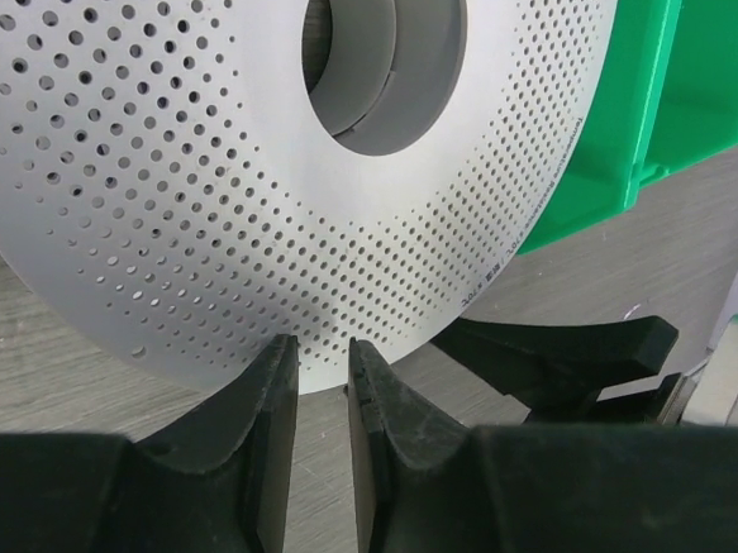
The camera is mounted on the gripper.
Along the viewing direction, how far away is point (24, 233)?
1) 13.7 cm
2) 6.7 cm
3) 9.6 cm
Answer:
3) 9.6 cm
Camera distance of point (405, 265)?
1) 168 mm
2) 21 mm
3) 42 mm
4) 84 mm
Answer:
1) 168 mm
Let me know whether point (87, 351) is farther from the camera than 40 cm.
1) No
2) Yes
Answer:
1) No
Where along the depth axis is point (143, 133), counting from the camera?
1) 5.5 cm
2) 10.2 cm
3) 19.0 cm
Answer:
2) 10.2 cm
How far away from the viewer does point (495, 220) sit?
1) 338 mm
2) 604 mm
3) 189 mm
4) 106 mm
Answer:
3) 189 mm
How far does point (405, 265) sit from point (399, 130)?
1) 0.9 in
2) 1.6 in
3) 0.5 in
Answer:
2) 1.6 in
